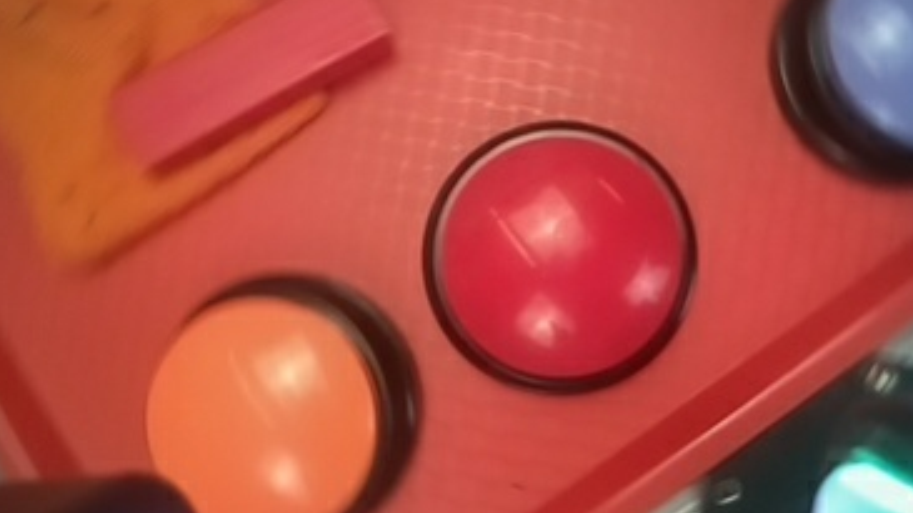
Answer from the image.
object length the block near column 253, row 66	0.10 metres
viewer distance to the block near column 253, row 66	0.27 metres
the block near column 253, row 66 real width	0.03 metres
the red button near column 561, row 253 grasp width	0.08 metres
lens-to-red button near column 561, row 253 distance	0.24 metres
